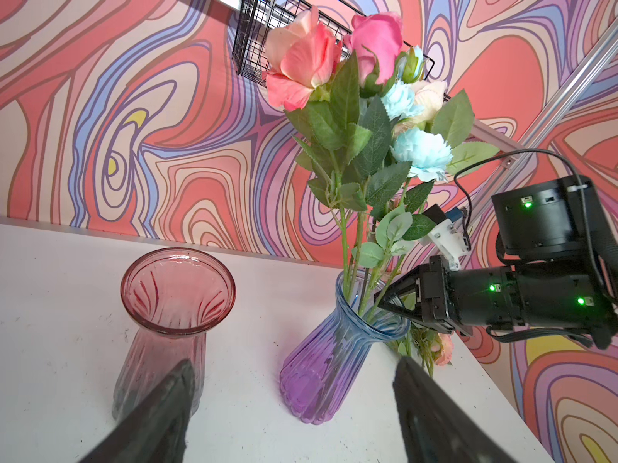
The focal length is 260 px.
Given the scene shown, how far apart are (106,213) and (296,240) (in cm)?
44.0

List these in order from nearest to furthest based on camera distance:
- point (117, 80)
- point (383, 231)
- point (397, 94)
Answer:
point (397, 94)
point (383, 231)
point (117, 80)

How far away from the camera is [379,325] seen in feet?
1.129

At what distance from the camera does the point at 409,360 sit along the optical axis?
9.4 cm

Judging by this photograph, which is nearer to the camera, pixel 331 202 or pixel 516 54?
pixel 331 202

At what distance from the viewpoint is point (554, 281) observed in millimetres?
247

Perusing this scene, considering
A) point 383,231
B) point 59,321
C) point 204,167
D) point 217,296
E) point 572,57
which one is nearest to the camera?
point 217,296

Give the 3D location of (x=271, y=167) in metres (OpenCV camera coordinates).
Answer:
(-0.086, -0.136, 0.578)

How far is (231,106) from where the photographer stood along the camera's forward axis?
0.488 meters

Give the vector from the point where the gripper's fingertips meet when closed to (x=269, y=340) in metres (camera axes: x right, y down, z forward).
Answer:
(-0.069, 0.141, 0.391)

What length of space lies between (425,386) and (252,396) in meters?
0.392

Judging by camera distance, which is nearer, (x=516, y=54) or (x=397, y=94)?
(x=397, y=94)

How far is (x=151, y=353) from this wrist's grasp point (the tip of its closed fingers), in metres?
0.214

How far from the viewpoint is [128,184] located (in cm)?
50.0

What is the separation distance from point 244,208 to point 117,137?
27.5 centimetres

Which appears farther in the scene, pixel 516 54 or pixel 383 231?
pixel 516 54

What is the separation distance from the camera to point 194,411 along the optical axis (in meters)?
0.342

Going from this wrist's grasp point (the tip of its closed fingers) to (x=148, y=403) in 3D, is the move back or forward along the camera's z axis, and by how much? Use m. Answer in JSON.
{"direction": "back", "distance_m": 0.026}

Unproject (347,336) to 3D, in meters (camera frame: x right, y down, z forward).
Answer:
(0.046, 0.122, 0.329)

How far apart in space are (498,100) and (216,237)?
0.757 meters

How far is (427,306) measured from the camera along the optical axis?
0.961ft

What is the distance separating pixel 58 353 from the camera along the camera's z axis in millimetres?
330

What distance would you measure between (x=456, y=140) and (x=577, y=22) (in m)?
0.636

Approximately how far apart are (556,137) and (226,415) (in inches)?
36.88

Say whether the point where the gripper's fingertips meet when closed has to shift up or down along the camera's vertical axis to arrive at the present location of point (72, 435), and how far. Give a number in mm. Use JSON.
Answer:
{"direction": "down", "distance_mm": 168}

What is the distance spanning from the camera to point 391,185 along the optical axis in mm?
250

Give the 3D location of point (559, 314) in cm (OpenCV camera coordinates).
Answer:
(21.9, 6.8, 24.3)
